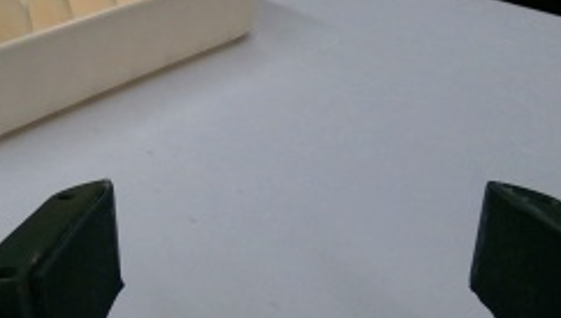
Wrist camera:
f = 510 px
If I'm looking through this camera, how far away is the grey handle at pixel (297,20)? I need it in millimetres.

grey handle not found

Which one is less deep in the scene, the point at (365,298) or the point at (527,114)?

point at (365,298)

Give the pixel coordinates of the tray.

(49,29)

